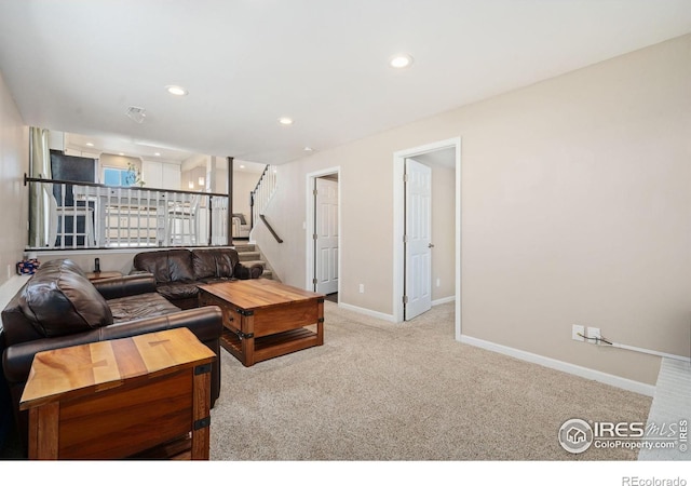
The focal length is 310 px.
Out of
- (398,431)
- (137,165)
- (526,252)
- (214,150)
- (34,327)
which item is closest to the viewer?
(34,327)

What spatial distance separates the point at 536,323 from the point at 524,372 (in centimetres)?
43

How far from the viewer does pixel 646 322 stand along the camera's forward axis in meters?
2.14

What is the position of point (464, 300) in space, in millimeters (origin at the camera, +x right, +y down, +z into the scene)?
(1188, 575, 3133)

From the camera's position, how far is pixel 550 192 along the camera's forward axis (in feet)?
8.37

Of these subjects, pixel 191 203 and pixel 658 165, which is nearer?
pixel 658 165

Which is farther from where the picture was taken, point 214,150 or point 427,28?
point 214,150

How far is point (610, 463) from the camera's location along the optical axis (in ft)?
3.43

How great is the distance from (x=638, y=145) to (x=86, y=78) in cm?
423

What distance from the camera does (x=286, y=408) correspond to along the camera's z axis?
1930mm

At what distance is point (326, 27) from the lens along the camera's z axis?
6.40ft

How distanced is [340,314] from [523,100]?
3045mm

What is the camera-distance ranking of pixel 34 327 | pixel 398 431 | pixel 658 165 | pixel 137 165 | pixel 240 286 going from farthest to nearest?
pixel 137 165 → pixel 240 286 → pixel 658 165 → pixel 398 431 → pixel 34 327

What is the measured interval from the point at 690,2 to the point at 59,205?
6093 millimetres

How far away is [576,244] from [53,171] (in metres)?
6.53

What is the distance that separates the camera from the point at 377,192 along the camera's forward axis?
4000mm

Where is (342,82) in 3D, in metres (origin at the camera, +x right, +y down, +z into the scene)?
(-0.02, -1.35, 2.65)

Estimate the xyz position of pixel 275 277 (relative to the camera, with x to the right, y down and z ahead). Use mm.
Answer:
(-1295, 633, 5852)

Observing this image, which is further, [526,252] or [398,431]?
[526,252]

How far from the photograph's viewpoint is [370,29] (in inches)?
77.4

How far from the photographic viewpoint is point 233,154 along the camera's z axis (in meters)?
5.22

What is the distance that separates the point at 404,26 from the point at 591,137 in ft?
5.31

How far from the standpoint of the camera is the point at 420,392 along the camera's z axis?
2146 millimetres
